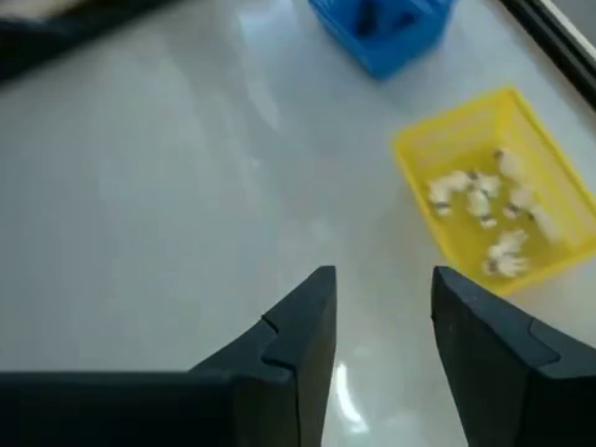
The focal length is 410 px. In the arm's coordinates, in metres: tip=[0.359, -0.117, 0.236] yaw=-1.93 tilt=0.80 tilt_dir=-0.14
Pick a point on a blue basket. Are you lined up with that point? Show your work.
Blue basket: pixel (386, 49)
Going straight down, the gripper lands at: (434, 365)
Gap right in the picture ≈ -0.021 m
Gap up in the picture ≈ 0.281 m
Picture right, in the arm's axes = (cos(yaw), sin(yaw)) = (cos(-1.93), sin(-1.93)) = (-0.352, -0.936)
Picture up, in the arm's axes = (-sin(yaw), cos(yaw)) = (0.936, -0.352)
Move = gap right × picture right + gap up × picture up = -0.021 × (-0.352, -0.936) + 0.281 × (0.936, -0.352) = (0.270, -0.079) m
Goal = tip + move = (0.359, -0.117) + (0.270, -0.079) = (0.629, -0.196) m
Length of the move = √(0.270² + (-0.079)²) = 0.281 m
Lined up (within 0.02 m)? 0.281 ≥ 0.02, so no
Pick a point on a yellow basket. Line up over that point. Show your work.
Yellow basket: pixel (450, 143)
Going straight down, the gripper lands at: (434, 365)
Gap right in the picture ≈ 0.029 m
Gap up in the picture ≈ 0.183 m
Picture right, in the arm's axes = (cos(yaw), sin(yaw)) = (cos(-1.93), sin(-1.93)) = (-0.352, -0.936)
Picture up, in the arm's axes = (-sin(yaw), cos(yaw)) = (0.936, -0.352)
Move = gap right × picture right + gap up × picture up = 0.029 × (-0.352, -0.936) + 0.183 × (0.936, -0.352) = (0.161, -0.092) m
Goal = tip + move = (0.359, -0.117) + (0.161, -0.092) = (0.520, -0.209) m
Length of the move = √(0.161² + (-0.092)²) = 0.185 m
Lined up before moving (within 0.02 m)? 0.185 ≥ 0.02, so no
